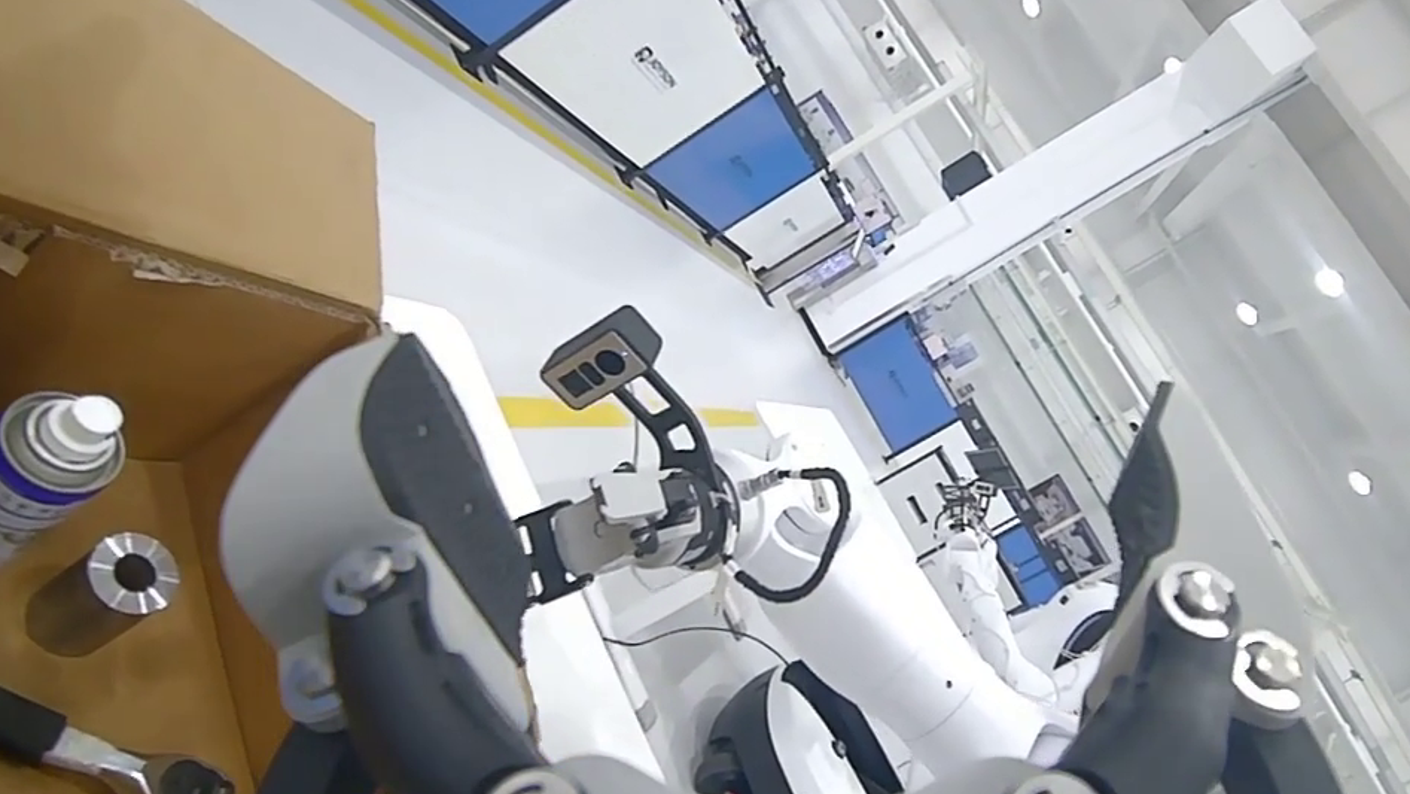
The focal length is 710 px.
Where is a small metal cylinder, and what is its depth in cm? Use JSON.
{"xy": [121, 583], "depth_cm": 30.2}
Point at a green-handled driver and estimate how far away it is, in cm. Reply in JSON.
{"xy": [155, 791], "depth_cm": 28.4}
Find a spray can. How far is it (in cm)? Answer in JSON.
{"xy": [48, 452], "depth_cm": 24.7}
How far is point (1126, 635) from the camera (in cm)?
8.3
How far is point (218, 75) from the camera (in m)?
0.309
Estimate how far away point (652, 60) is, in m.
3.616
